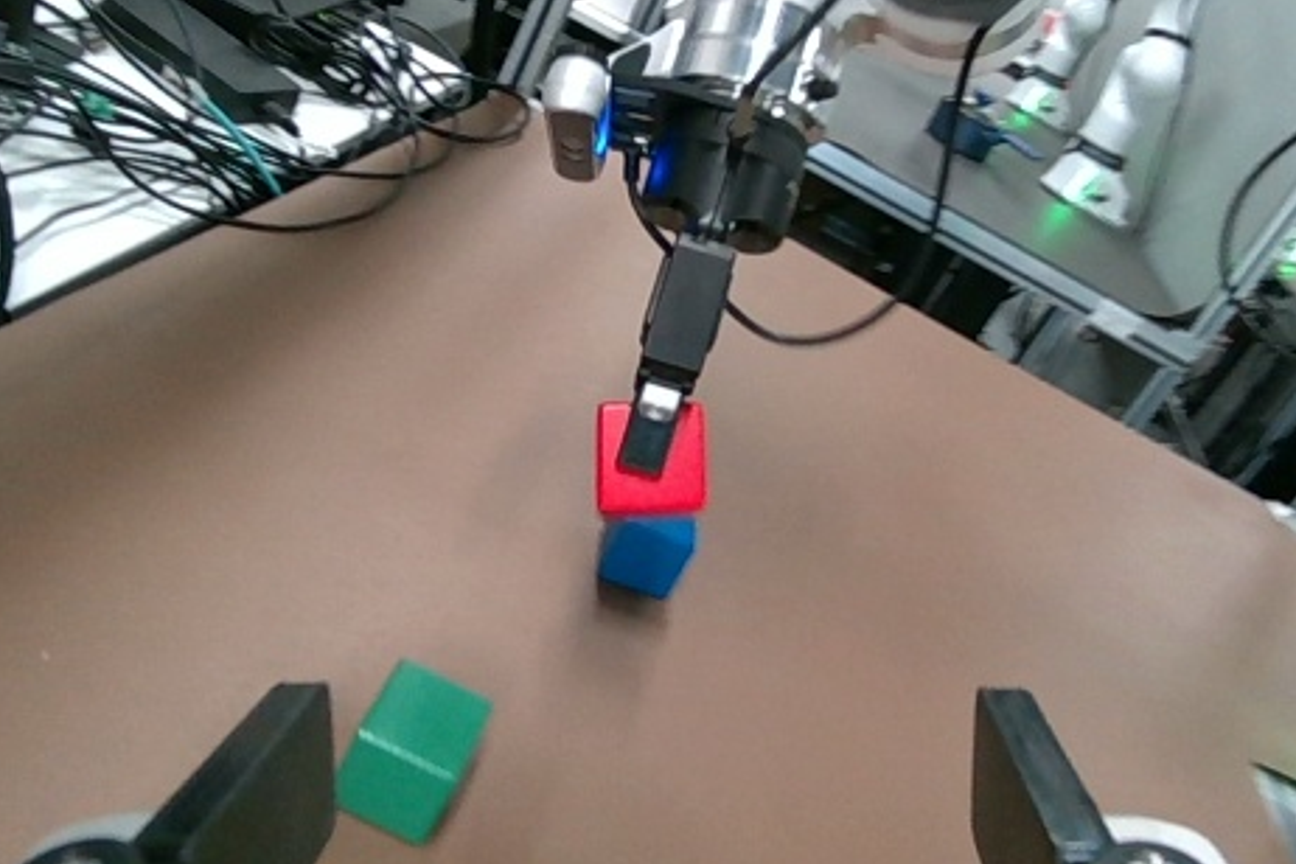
(1) If a cloth is pulled across the picture starting from the left edge, which gets covered first: the red block at pixel (621,495) or the green cube at pixel (416,741)?
A: the red block
B: the green cube
Solution: B: the green cube
(2) Two claims: the red block at pixel (621,495) is to the left of the green cube at pixel (416,741), or the red block at pixel (621,495) is to the right of the green cube at pixel (416,741), from the camera's view. Which direction appears in the true claim: left or right?
A: right
B: left
Solution: A: right
(3) Ranking the objects by how close they appear to the image's bottom edge, closest first, does the green cube at pixel (416,741) rank above the red block at pixel (621,495)?
A: no
B: yes
Solution: B: yes
